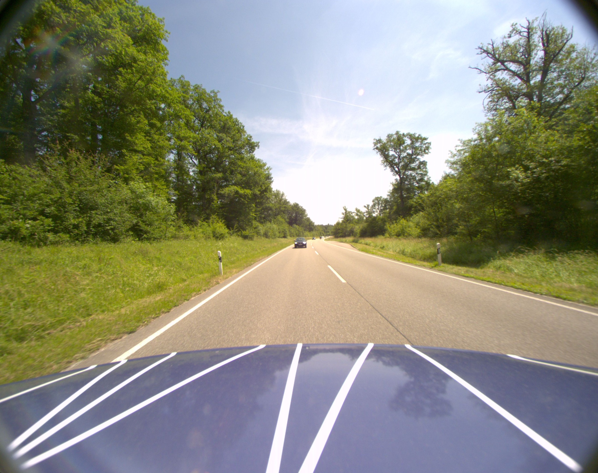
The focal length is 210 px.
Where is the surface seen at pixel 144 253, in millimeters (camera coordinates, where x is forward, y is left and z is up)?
(11038, 8179, -779)

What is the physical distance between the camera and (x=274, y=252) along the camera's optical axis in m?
23.2

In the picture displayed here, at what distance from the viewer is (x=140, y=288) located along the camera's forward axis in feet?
22.1

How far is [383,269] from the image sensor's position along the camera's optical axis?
383 inches

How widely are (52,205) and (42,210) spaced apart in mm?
523

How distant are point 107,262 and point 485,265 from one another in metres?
16.8

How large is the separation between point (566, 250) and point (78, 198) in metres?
22.4

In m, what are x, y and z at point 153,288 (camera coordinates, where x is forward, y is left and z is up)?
(6.78, 4.72, -1.60)

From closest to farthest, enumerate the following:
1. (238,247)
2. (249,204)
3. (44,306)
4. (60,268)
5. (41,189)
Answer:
1. (44,306)
2. (60,268)
3. (41,189)
4. (238,247)
5. (249,204)

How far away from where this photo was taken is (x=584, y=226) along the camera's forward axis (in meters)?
9.53

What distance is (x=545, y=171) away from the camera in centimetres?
1088

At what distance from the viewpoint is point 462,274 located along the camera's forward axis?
824 cm

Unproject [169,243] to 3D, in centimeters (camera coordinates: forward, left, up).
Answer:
(1575, 978, -37)

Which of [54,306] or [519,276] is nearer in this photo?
[54,306]

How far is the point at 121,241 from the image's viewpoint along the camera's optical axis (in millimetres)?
11911

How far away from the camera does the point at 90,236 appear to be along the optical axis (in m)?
10.2

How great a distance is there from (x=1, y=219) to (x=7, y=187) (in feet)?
6.11

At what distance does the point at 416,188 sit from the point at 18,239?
5842 cm

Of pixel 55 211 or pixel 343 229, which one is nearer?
pixel 55 211

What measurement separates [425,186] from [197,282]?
56.5 meters

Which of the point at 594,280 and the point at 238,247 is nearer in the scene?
the point at 594,280

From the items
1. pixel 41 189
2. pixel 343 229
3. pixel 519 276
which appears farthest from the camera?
pixel 343 229

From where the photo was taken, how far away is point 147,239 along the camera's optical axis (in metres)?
13.8
